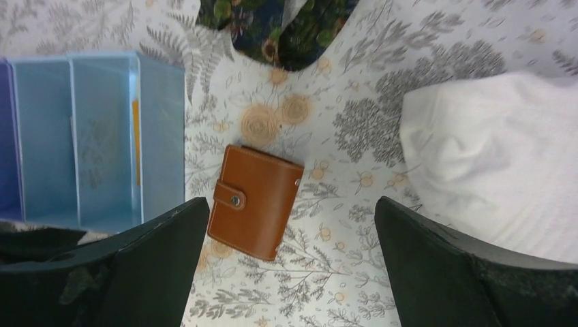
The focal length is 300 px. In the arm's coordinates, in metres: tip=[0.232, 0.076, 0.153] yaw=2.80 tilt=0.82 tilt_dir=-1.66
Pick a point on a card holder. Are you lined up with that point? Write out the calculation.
Card holder: pixel (260, 178)
Going straight down, the gripper lands at: (332, 172)
Error right in the picture ~ -0.067 m
Error up in the picture ~ -0.006 m
Picture right, in the arm's axes = (cos(yaw), sin(yaw)) = (cos(2.80), sin(2.80)) = (-0.942, 0.335)
Picture up, in the arm's axes = (-sin(yaw), cos(yaw)) = (-0.335, -0.942)
Move = error right * picture right + error up * picture up = -0.067 * (-0.942, 0.335) + (-0.006) * (-0.335, -0.942) = (0.065, -0.017) m
Goal = tip + move = (0.232, 0.076) + (0.065, -0.017) = (0.297, 0.059) m
Distance to move = sqrt(0.065**2 + (-0.017)**2) = 0.067 m
Lined up (within 0.02 m)? 0.067 >= 0.02, so no
